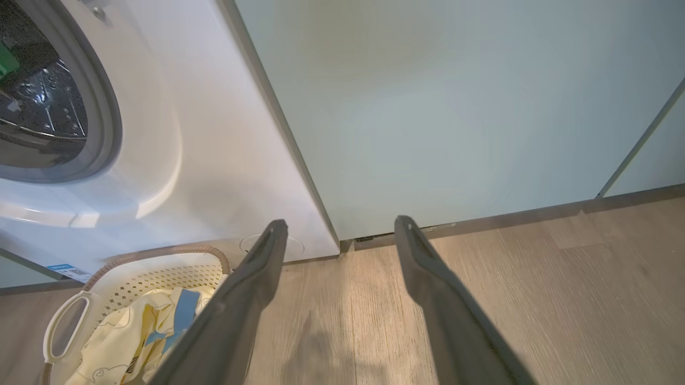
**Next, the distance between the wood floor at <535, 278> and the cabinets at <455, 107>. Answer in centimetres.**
34.9 centimetres

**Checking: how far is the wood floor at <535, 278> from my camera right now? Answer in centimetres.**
42.4 centimetres

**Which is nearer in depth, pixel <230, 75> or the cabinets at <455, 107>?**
Pixel <230, 75>

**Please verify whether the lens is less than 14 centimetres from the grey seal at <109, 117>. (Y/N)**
N

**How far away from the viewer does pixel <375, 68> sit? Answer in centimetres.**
22.2 centimetres

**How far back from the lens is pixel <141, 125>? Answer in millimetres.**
274 millimetres

